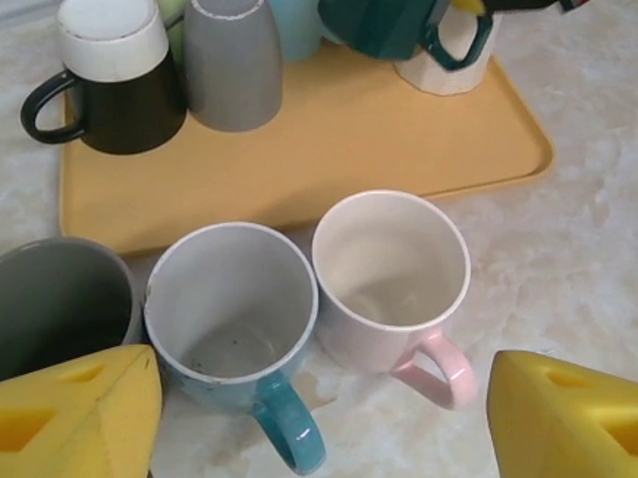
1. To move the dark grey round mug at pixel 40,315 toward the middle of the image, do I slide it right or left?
right
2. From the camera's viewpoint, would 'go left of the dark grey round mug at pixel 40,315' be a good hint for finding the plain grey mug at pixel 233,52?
no
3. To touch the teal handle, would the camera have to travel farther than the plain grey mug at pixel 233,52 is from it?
no
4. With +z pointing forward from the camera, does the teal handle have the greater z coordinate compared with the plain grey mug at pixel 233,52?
no
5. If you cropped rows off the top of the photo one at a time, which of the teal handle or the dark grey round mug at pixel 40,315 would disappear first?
the dark grey round mug
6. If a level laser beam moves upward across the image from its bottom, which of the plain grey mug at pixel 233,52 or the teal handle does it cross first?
the teal handle
